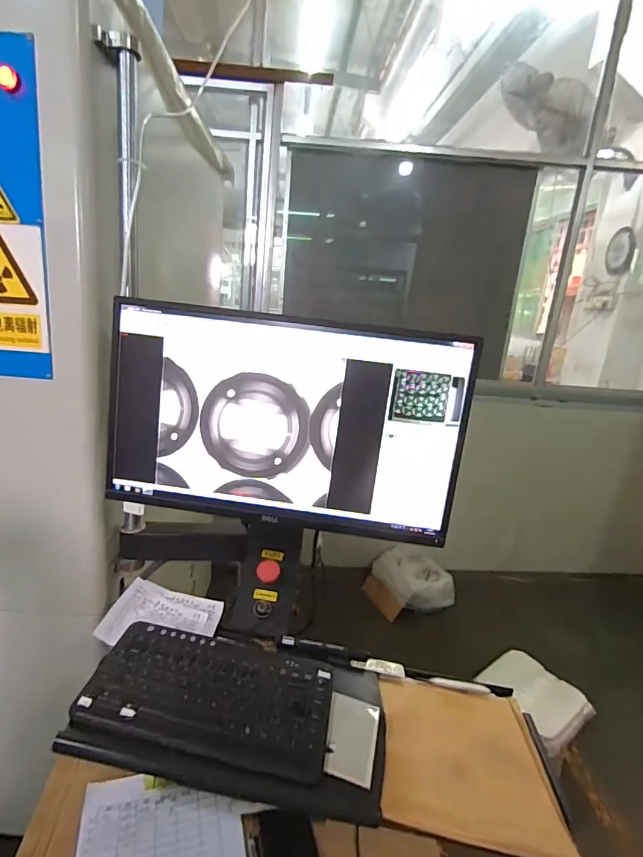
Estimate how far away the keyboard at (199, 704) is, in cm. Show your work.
Opposite edges: (82, 688), (326, 750)
True span ≈ 34.0 cm
Span in the image = √((326 − 82)² + (750 − 688)²) = 252 px
Focal length ≈ 430 px
Depth = focal length × true span ÷ span in the image = 430 × 34.0 ÷ 252 = 58.0 cm
